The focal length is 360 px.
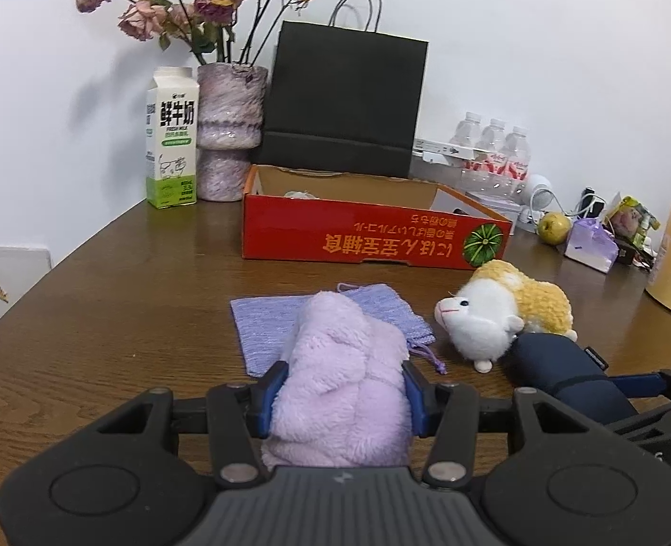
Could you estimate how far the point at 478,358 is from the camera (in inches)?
9.23

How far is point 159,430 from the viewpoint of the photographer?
72 mm

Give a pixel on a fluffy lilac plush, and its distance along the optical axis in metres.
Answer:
(340, 383), 0.115 metres

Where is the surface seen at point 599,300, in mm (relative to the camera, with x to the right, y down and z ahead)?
(371, 37, 399)

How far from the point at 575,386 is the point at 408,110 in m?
0.498

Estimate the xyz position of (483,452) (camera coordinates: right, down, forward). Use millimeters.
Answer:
(82, 100, 168)

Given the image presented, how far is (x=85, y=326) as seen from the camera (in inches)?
8.84

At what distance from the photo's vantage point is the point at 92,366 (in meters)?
0.190

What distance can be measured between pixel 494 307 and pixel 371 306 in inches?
3.98

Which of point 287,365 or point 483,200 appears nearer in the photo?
point 287,365

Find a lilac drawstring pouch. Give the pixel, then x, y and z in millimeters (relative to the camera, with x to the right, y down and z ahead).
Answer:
[269,321], at (-49, 36, 260)

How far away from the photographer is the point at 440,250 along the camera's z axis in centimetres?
40.4

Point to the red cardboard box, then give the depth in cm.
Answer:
(370,235), 38.0 cm

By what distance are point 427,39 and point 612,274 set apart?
1.921 feet

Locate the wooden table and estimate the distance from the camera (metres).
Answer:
[107, 321], 0.235 metres

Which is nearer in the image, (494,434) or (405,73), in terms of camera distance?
(494,434)

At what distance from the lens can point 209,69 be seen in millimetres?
477

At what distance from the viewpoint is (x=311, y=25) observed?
47.9 centimetres

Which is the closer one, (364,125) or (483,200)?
(364,125)

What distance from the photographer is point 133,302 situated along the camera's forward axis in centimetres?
26.8

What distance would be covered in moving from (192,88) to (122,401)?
48.1 cm
